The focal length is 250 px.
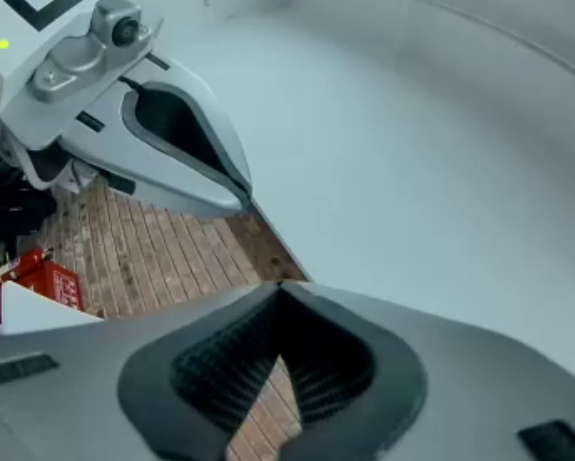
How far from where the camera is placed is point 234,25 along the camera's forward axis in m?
1.904

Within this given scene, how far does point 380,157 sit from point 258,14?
235.7cm

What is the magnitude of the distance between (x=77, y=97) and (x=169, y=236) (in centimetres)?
108.8

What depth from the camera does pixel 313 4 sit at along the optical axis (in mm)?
1871

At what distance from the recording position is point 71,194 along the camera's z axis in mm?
1182

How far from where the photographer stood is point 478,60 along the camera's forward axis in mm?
1134

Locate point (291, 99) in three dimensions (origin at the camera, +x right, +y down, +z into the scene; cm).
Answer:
(2.8, -73.4, 128.9)

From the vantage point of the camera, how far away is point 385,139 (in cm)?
112.3

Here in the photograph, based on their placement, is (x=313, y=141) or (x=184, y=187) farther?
(x=313, y=141)

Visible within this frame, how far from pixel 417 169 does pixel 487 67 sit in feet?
3.243

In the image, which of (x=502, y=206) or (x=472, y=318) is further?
(x=502, y=206)

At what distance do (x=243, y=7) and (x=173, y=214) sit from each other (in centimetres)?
242.3

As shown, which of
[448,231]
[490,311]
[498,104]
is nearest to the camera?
[490,311]

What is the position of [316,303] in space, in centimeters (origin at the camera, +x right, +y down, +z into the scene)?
(1.1, 2.8, 9.9)

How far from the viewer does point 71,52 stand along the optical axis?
2.99 inches

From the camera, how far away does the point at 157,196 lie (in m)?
0.124

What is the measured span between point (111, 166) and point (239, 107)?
1.350 meters

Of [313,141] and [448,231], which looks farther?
[313,141]

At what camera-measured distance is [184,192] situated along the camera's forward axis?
0.408ft

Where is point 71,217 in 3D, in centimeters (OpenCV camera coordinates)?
(-114.7, 0.6, 111.7)

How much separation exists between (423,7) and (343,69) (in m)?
0.762

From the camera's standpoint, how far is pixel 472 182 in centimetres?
98.2

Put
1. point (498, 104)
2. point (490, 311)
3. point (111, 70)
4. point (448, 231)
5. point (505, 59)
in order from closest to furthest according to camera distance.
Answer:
point (111, 70), point (490, 311), point (448, 231), point (505, 59), point (498, 104)
